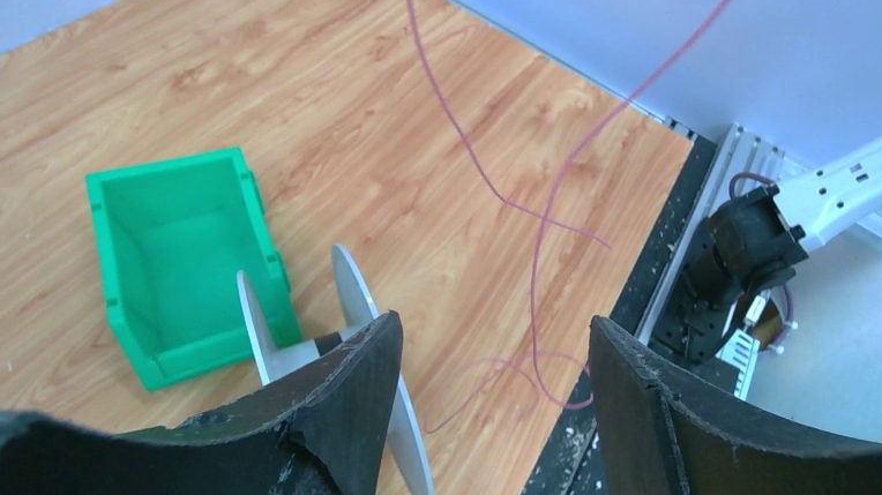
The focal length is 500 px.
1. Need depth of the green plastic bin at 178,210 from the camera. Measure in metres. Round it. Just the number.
0.47
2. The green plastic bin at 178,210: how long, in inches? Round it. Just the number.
7
